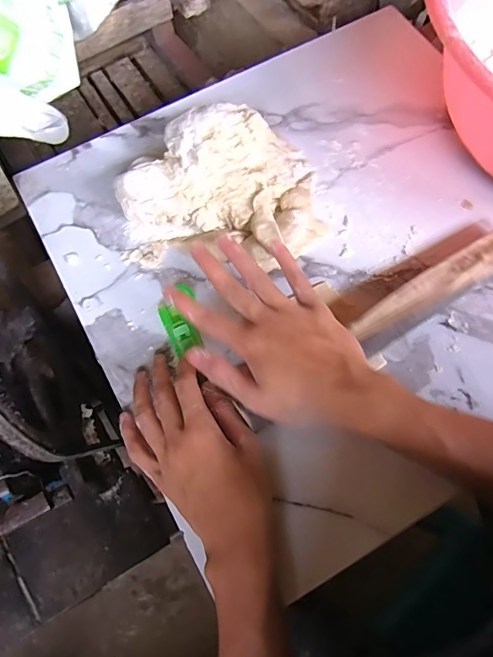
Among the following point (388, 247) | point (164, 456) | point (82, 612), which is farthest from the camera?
point (82, 612)

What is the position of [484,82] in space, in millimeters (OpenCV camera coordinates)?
(179, -185, 330)

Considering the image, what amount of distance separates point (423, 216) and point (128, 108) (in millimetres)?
828

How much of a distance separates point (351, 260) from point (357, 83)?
9.17 inches

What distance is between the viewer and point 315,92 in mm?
505

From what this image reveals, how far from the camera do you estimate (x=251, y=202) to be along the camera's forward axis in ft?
1.391

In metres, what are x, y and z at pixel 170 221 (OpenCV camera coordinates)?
(-0.076, -0.105, 0.437)

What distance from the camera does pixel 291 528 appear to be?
34.0 centimetres

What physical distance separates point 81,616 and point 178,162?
106.8cm

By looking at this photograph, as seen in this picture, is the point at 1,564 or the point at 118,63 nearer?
the point at 1,564

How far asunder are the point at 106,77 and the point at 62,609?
1081 millimetres

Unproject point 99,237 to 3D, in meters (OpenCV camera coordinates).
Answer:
(-0.148, -0.091, 0.446)

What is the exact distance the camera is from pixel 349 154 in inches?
18.54

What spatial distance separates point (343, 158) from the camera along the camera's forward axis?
1.538 feet

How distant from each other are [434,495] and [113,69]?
1.139 metres

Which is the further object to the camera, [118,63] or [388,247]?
[118,63]

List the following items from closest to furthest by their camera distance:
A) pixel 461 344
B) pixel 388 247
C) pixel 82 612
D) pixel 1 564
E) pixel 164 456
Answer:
1. pixel 164 456
2. pixel 461 344
3. pixel 388 247
4. pixel 1 564
5. pixel 82 612

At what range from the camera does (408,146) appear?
47.1 cm

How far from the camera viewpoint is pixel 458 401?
370 mm

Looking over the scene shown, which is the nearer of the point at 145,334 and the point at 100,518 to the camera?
the point at 145,334

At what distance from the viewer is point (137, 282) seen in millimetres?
426

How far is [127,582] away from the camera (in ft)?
3.370

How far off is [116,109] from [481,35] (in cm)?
77.7
